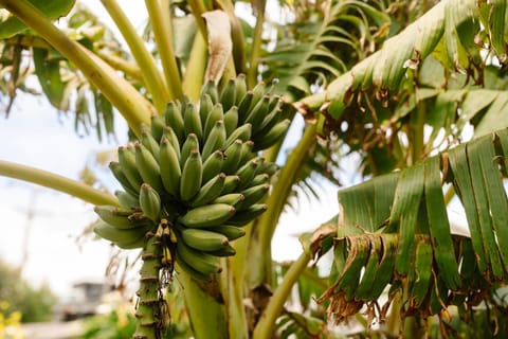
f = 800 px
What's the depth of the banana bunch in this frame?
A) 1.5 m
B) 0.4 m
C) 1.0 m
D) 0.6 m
A) 1.5 m

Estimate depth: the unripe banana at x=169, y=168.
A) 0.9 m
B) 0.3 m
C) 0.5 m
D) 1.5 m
D) 1.5 m

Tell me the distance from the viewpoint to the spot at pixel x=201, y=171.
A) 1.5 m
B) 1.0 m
A) 1.5 m

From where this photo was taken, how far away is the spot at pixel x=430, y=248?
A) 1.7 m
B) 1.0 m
A) 1.7 m

